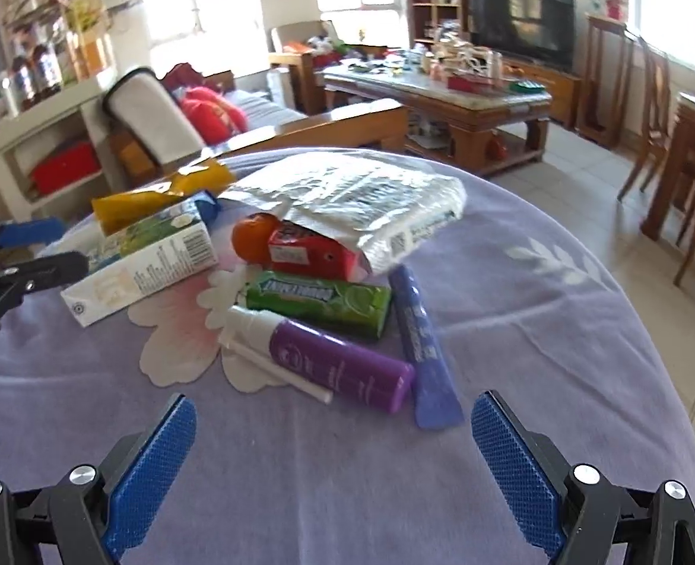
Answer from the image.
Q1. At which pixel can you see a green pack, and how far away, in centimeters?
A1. (323, 300), 20.5 centimetres

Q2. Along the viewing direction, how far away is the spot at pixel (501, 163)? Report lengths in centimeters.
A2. About 185.6 centimetres.

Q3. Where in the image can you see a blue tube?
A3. (427, 344)

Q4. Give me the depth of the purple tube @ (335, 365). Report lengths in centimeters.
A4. Looks like 16.2 centimetres.

